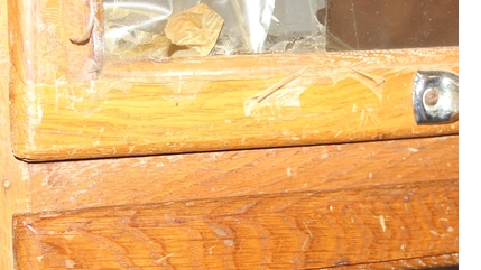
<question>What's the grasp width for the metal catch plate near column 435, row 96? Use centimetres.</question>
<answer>That'd be about 2.5 centimetres.</answer>
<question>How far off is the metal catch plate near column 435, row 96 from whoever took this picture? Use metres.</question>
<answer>I'd estimate 0.514 metres.</answer>
